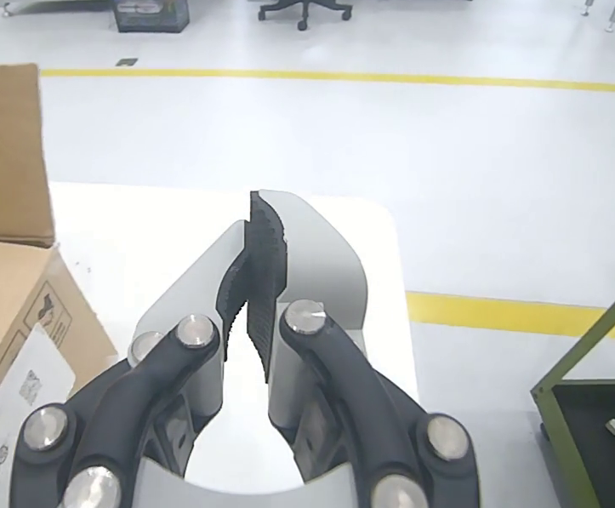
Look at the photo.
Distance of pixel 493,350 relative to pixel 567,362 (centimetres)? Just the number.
29.5

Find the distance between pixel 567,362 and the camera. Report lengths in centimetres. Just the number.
82.5

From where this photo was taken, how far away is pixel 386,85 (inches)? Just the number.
81.7

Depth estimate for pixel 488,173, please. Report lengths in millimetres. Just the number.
1620

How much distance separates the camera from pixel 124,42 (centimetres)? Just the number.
239.0

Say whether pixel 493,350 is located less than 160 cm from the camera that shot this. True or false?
true

